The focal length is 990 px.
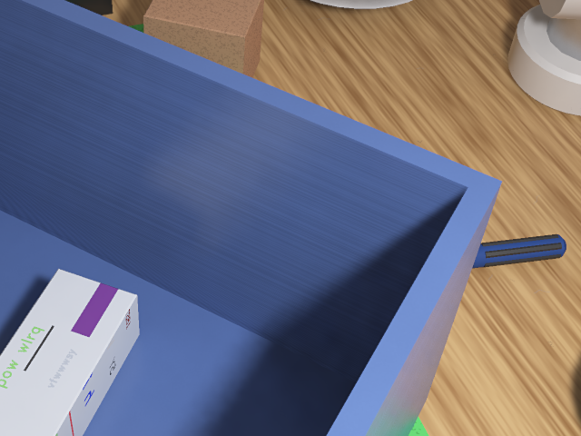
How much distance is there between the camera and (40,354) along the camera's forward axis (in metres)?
0.48

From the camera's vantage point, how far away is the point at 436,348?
0.44 metres

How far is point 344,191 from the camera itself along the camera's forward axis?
43.4 cm

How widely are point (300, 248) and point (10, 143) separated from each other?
176 mm

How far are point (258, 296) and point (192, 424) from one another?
74 millimetres

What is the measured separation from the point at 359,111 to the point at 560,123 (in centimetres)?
14.3

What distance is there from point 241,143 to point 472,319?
20.1 centimetres

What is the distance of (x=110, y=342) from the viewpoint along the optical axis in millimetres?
491

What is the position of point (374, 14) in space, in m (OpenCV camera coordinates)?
(0.065, -0.156, 0.759)

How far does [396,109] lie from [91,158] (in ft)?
0.83

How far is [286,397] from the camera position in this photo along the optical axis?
1.702 ft

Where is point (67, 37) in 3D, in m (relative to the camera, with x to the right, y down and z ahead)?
(-0.103, -0.083, 0.456)

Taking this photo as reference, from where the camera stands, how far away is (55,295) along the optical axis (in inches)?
19.90

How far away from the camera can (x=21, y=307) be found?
21.39 inches

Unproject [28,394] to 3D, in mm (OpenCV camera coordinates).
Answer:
(-123, 83, 466)

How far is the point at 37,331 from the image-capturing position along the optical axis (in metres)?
0.49

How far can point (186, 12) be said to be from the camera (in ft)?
2.09
